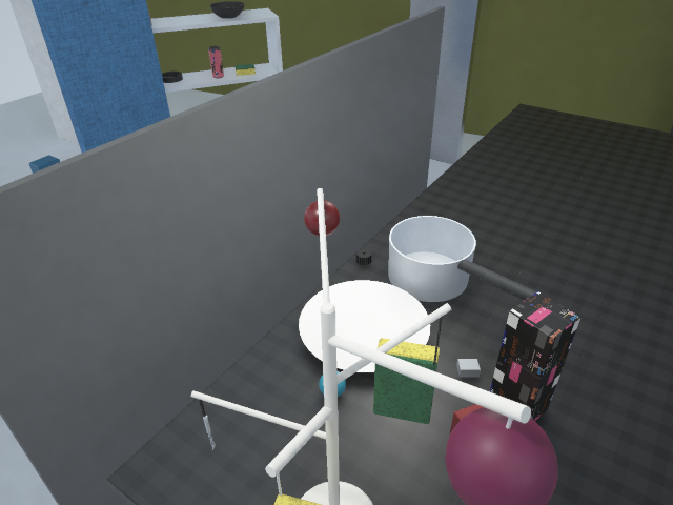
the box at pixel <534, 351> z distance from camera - 695 millimetres
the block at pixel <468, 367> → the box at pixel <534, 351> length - 179 millimetres
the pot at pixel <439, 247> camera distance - 1131 millimetres
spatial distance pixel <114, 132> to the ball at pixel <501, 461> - 2154 millimetres
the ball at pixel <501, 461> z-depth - 309 millimetres
